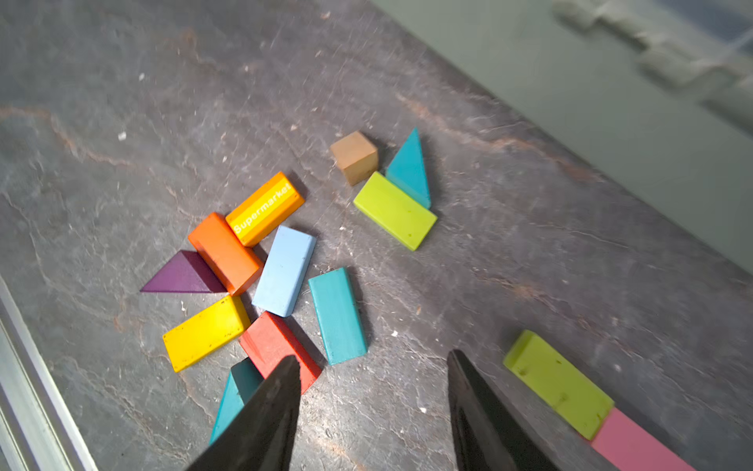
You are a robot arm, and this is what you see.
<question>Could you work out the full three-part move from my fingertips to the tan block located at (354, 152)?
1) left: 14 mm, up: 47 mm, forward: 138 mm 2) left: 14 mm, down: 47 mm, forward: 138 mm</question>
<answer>1)</answer>
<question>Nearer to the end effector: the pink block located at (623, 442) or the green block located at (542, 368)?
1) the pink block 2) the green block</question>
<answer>2)</answer>
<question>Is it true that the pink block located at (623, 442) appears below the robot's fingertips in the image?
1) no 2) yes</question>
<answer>2)</answer>
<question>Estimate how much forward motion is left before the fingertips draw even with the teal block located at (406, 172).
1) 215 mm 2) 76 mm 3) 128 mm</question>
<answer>3)</answer>
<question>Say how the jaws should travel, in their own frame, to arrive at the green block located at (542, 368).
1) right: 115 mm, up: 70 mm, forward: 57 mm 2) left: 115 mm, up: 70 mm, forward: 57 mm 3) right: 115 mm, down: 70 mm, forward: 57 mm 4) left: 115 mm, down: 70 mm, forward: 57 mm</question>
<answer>3)</answer>
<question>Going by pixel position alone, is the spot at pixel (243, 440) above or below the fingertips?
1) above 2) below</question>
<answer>2)</answer>
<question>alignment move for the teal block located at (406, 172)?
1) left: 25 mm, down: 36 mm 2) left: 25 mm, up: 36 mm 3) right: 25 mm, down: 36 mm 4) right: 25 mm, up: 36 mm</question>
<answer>4)</answer>
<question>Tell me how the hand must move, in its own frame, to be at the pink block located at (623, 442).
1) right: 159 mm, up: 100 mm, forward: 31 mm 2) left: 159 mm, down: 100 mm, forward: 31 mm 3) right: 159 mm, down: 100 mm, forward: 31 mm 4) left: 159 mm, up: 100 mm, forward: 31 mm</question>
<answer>3)</answer>
